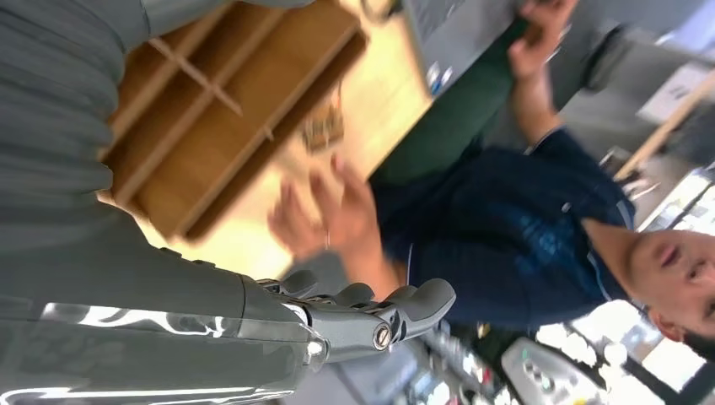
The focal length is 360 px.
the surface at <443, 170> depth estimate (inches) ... 31.1
